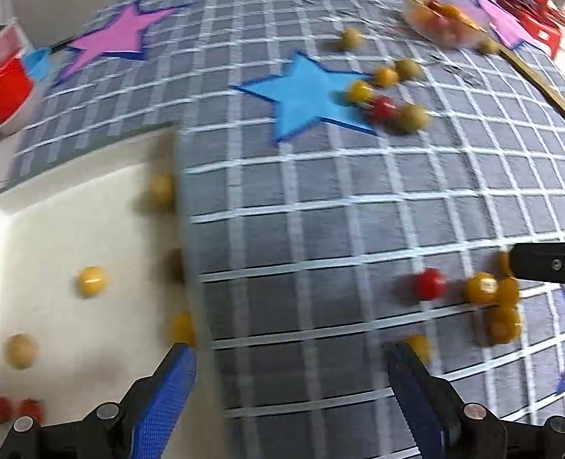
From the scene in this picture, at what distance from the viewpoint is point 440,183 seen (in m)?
0.22

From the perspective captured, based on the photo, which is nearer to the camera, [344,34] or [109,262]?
[109,262]

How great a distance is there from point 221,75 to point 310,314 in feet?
0.79

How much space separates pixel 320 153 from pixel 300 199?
4.5 cm

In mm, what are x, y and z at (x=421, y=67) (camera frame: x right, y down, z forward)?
(145, -178, 286)

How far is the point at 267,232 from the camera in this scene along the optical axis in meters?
0.21

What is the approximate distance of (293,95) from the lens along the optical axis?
266 millimetres

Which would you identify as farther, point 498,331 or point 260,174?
point 260,174

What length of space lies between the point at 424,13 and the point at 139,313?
41.4 centimetres

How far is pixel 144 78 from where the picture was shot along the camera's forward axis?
0.964 ft

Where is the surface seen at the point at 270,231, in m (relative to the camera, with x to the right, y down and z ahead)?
(-0.008, 0.002, 0.210)

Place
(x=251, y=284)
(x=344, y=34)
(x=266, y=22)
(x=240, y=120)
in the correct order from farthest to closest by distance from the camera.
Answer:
(x=266, y=22) > (x=344, y=34) > (x=240, y=120) > (x=251, y=284)

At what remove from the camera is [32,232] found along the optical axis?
0.22m

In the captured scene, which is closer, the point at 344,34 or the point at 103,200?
the point at 103,200

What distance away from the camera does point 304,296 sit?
191 mm

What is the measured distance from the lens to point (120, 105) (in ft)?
0.91

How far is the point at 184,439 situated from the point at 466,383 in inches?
7.11

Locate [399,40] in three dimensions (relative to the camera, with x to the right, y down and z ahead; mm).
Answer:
(134, -227, 308)

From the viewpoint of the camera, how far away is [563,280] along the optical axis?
0.10 m

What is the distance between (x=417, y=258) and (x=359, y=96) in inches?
5.66

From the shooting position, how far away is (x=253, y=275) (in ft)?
0.65

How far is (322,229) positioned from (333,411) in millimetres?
116

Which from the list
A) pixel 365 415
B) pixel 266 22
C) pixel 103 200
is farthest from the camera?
pixel 266 22
